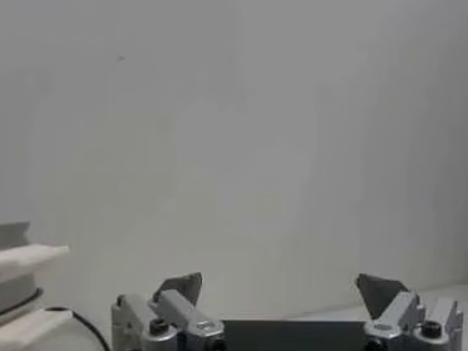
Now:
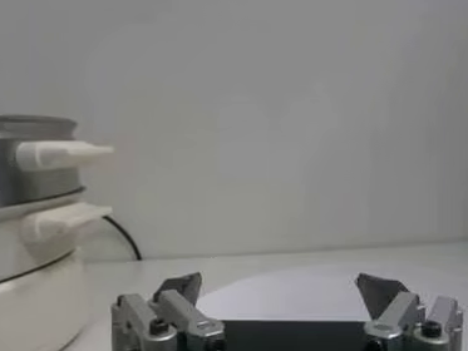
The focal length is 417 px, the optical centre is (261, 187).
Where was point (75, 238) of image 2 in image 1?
[33, 348]
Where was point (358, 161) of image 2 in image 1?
[323, 222]
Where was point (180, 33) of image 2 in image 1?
[133, 115]
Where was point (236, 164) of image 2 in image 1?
[202, 239]
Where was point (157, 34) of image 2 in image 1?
[110, 118]
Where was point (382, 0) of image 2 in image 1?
[325, 68]
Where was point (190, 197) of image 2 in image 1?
[157, 278]
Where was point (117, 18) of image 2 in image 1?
[68, 106]
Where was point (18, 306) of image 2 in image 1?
out of view
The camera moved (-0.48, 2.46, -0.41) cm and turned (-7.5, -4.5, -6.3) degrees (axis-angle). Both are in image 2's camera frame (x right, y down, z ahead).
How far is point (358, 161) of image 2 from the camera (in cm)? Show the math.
Same point in image 1: (323, 222)
Lens distortion: small
Corrected for the turn = (323, 222) rotated by (7.5, 4.5, 6.3) degrees = (355, 176)
Disparity in y = 176 − 161 = 15 px
Pixels from centre = 176 − 187 = -11 px
Depth = (focal length × move down − pixels from centre × move ahead) ÷ disparity = (417 × 2.46 − (-11) × (-0.41)) ÷ 15 = (1025.82 − 4.51) ÷ 15 = 1021.31 ÷ 15 = 68.1 cm
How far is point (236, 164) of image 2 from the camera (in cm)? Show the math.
Same point in image 1: (202, 239)
Lens distortion: small
Corrected for the turn = (202, 239) rotated by (7.5, 4.5, 6.3) degrees = (233, 179)
Disparity in y = 179 − 164 = 15 px
Pixels from centre = 179 − 187 = -8 px
Depth = (focal length × move down − pixels from centre × move ahead) ÷ disparity = (417 × 2.46 − (-8) × (-0.41)) ÷ 15 = (1025.82 − 3.28) ÷ 15 = 1022.54 ÷ 15 = 68.2 cm
